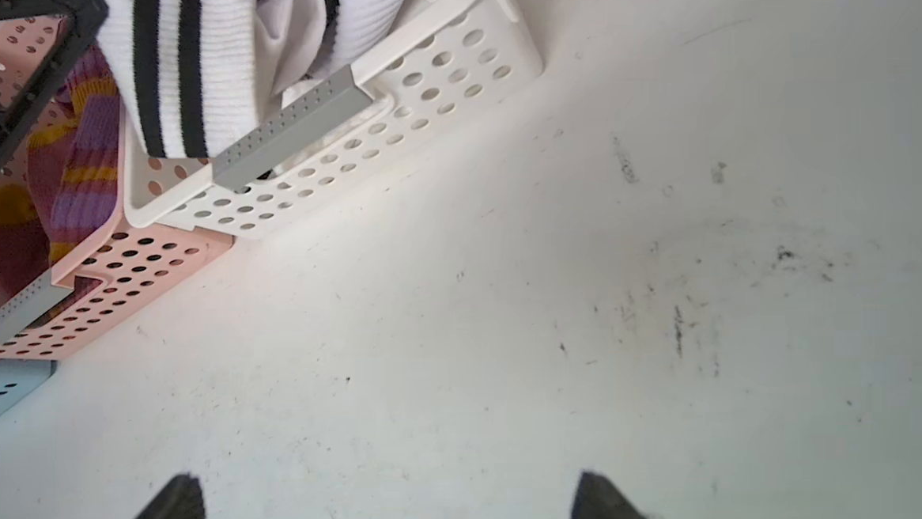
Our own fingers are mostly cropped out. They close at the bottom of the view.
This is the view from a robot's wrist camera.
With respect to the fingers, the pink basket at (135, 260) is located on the left.
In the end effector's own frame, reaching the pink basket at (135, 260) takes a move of 148 millimeters left, 83 millimeters down and 201 millimeters forward.
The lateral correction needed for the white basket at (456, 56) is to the right.
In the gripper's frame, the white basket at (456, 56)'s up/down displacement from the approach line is 39 millimeters up.
